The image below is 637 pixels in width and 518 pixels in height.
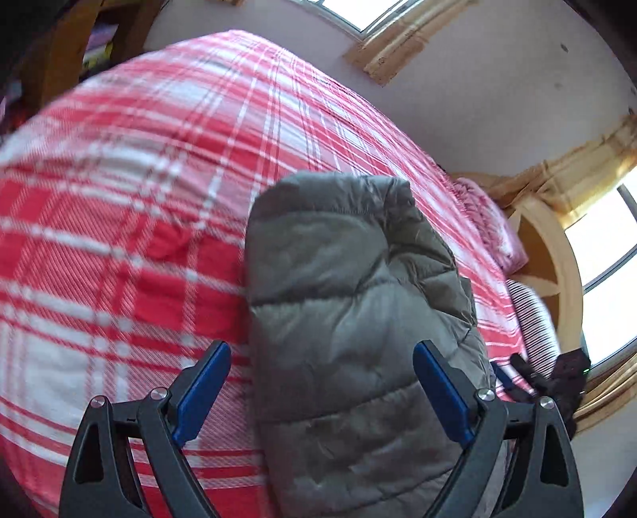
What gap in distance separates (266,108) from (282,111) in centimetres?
3.9

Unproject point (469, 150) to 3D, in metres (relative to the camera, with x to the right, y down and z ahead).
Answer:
(1.434, -1.199, 1.842)

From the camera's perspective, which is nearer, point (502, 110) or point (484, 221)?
point (484, 221)

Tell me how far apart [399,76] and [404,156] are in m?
1.369

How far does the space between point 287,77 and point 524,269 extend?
1.671 meters

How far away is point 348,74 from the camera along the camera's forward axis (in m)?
1.443

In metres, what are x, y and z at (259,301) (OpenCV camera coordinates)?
(-0.034, 0.014, 0.136)

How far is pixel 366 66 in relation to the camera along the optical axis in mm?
1313

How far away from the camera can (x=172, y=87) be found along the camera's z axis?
0.222 meters

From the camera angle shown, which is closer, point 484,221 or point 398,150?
point 398,150

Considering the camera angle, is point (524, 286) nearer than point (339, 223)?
No

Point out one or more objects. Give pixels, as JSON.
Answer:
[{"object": "grey padded jacket", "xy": [350, 319]}, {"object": "wooden headboard", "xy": [557, 279]}]

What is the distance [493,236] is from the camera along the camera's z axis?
106.8 centimetres

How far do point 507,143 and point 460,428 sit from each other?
243.3cm

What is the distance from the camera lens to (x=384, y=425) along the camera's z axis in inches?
4.52

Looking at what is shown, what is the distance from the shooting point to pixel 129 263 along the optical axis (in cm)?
12.5

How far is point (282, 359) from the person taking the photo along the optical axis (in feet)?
0.407

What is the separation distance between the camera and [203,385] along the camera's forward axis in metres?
0.083
